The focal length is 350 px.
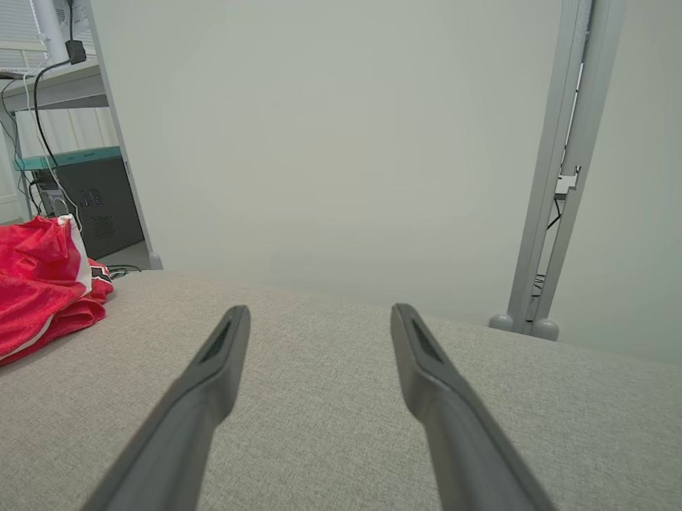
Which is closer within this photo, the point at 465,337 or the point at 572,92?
the point at 465,337

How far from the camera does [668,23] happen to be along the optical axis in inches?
18.03

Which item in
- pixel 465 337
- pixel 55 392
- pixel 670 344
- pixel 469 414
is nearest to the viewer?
pixel 469 414

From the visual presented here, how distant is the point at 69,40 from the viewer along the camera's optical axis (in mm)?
1070

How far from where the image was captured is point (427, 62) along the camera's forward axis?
0.58 meters

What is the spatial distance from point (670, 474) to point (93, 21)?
1.23 m

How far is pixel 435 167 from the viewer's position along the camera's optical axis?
62.7 centimetres

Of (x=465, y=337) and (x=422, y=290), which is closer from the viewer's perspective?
(x=465, y=337)

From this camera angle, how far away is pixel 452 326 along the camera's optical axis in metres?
0.41

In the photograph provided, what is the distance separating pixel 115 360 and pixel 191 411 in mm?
333

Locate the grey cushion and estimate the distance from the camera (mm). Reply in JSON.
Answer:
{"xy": [322, 419], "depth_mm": 254}

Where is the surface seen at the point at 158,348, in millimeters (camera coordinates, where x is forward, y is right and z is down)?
(344, -189, 96)

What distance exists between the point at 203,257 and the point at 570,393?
2.919 feet

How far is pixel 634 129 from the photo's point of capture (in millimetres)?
508

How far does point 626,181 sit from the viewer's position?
0.53 meters

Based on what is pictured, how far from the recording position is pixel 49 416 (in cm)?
25.8

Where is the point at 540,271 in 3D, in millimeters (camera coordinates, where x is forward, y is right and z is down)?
(620, 339, 28)

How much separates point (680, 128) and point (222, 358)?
2.136 feet
